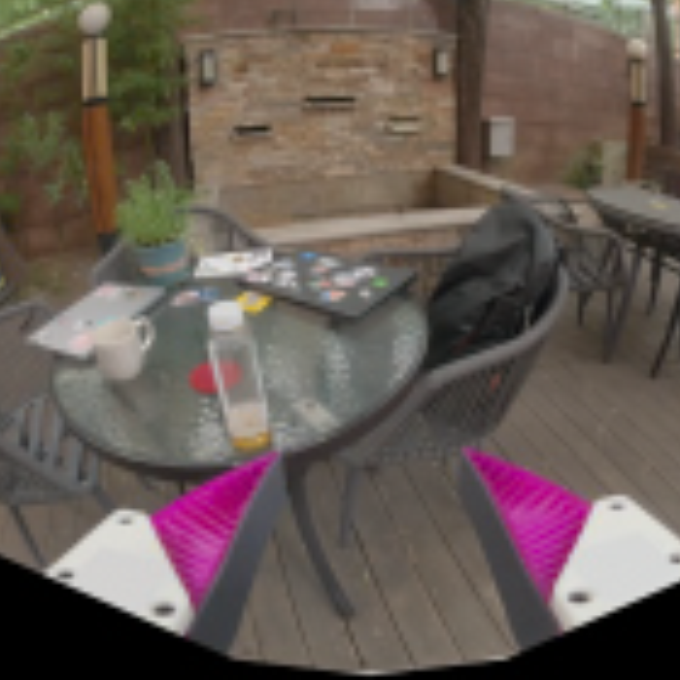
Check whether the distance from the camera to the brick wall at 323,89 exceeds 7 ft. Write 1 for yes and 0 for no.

1

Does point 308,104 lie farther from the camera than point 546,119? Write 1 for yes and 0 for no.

0

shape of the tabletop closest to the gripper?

Round, roughly circular

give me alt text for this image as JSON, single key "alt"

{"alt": "Outdoor patio table with a bottle, mug, potted plant and sticker-covered laptops, seen from above a two-fingered gripper"}

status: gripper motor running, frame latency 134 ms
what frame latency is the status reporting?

The reported frame latency is 134 ms.

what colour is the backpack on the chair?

The backpack is black.

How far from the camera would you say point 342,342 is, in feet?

2.5 ft.

